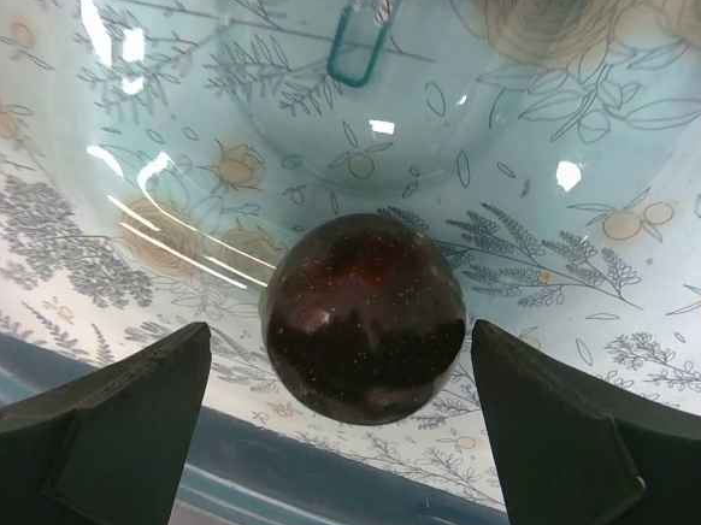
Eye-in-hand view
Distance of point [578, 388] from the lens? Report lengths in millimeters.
91
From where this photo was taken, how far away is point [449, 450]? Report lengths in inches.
9.3
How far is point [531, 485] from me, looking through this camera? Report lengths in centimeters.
10.1
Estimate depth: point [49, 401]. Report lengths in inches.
3.3
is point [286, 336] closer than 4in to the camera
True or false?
False
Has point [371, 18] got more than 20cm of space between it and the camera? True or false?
False
